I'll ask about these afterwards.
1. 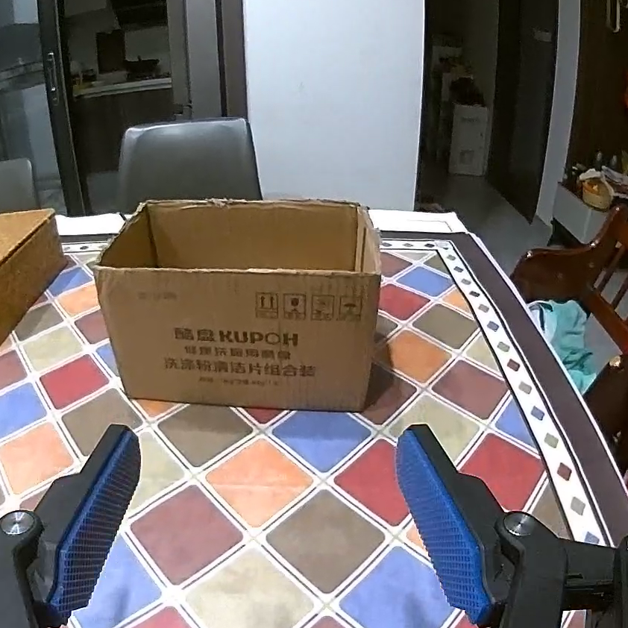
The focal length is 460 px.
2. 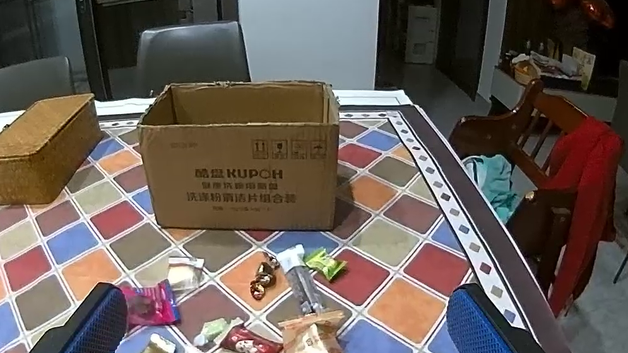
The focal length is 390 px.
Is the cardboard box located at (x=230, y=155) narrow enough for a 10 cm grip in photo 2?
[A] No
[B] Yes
A
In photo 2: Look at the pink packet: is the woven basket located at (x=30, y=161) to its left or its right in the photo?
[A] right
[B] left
B
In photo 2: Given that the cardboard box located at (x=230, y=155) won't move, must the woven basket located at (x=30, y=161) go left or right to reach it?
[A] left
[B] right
B
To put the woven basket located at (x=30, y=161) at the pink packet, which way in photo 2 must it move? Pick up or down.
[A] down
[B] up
A
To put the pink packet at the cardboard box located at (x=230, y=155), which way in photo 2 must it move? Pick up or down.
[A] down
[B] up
B
